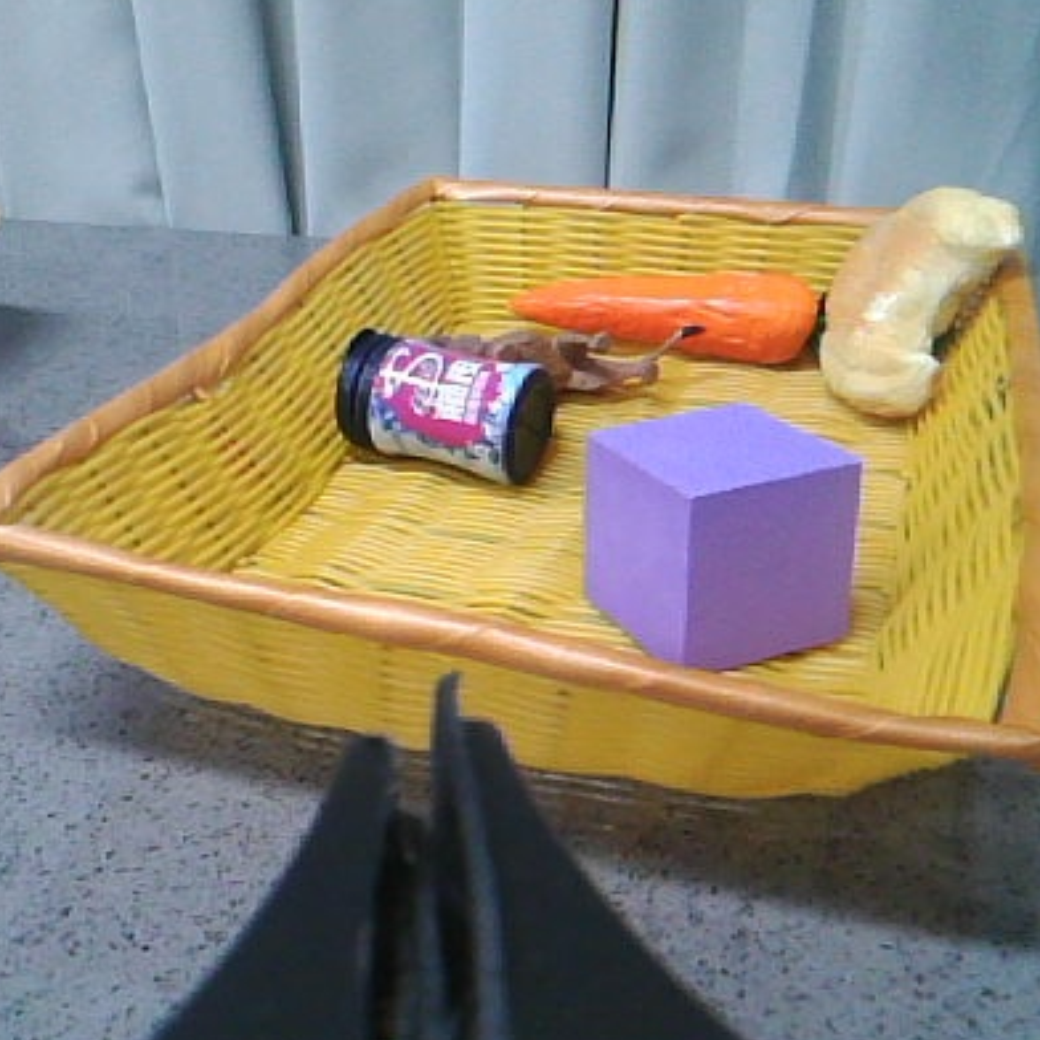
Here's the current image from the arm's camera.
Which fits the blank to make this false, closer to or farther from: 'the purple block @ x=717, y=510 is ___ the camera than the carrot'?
Farther from
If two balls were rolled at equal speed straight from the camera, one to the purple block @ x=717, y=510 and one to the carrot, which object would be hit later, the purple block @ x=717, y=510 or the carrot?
The carrot
